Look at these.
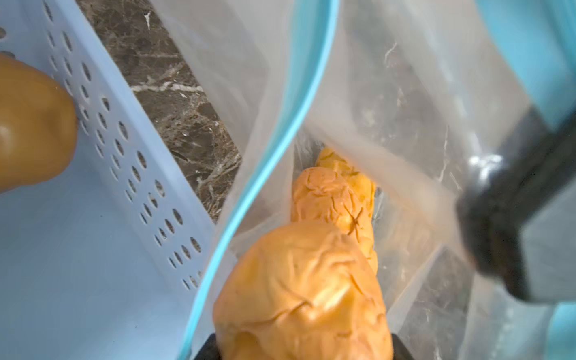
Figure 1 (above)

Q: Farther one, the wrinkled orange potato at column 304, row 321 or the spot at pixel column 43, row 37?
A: The spot at pixel column 43, row 37
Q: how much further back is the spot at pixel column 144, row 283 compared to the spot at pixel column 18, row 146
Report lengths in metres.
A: 0.040 metres
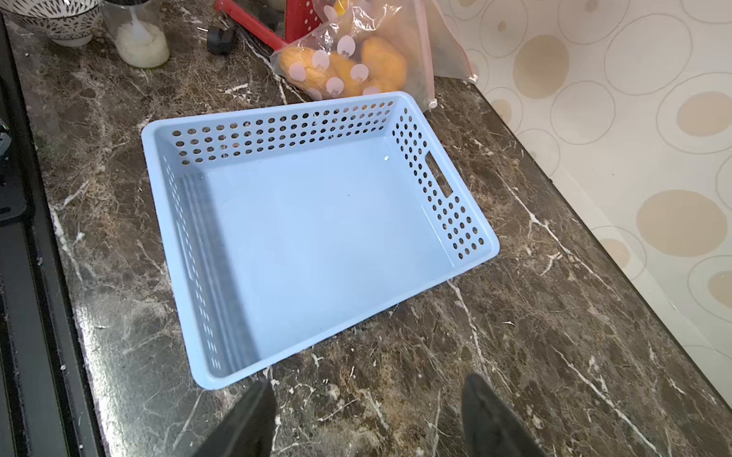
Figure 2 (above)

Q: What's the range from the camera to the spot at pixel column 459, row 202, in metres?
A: 0.408 metres
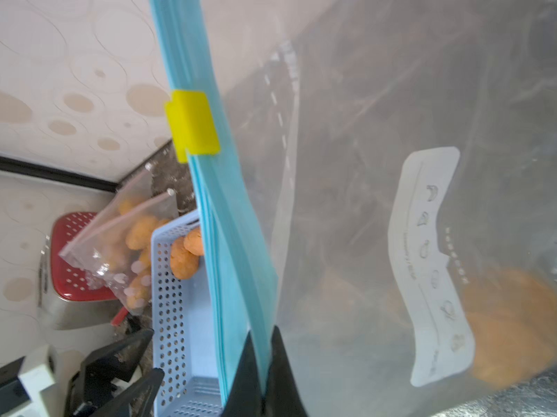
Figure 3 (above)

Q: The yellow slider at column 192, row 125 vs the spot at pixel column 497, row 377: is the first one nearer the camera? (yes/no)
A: Yes
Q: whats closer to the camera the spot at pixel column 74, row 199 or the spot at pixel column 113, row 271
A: The spot at pixel column 113, row 271
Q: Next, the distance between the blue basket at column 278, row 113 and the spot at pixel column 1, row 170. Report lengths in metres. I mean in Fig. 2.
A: 0.289 metres
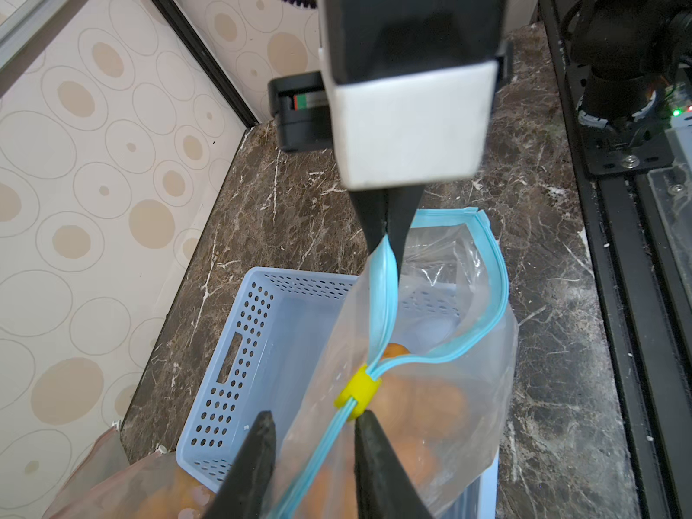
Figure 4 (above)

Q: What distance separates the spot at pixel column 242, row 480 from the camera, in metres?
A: 0.064 metres
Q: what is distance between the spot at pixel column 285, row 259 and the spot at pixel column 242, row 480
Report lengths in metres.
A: 0.482 metres
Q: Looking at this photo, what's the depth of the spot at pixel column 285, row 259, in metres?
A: 0.534 metres
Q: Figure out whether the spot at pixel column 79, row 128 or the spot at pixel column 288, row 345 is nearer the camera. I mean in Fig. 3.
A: The spot at pixel column 288, row 345
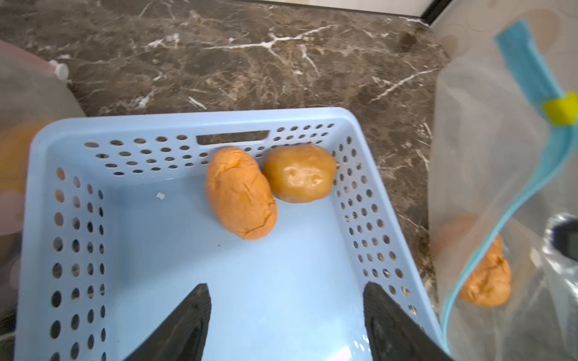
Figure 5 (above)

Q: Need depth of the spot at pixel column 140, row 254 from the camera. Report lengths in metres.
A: 0.186 metres
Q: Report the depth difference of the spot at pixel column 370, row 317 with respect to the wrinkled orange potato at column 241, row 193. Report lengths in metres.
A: -0.090 metres
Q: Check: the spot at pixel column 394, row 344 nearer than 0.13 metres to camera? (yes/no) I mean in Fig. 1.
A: Yes
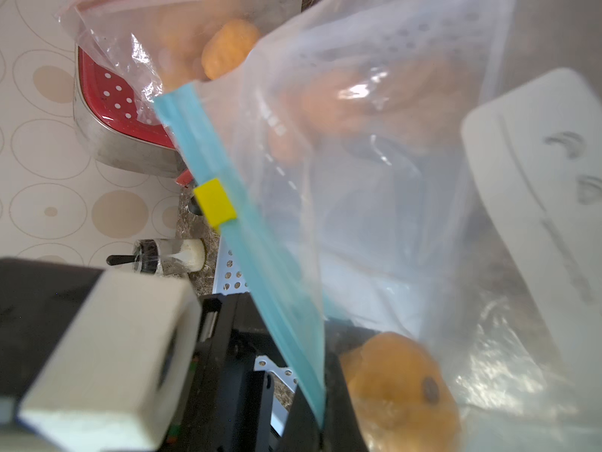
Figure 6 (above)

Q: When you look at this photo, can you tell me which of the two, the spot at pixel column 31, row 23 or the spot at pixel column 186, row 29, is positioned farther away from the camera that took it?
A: The spot at pixel column 31, row 23
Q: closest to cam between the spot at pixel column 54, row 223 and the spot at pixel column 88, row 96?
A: The spot at pixel column 88, row 96
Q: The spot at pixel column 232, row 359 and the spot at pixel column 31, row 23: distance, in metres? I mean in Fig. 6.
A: 0.671 metres
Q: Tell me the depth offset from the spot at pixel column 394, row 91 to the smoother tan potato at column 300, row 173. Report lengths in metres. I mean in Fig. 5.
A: -0.187 metres
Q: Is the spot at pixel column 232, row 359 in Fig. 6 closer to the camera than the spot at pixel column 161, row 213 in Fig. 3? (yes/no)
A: Yes
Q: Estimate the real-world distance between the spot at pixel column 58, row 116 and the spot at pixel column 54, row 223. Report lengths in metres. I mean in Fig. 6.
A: 0.193 metres
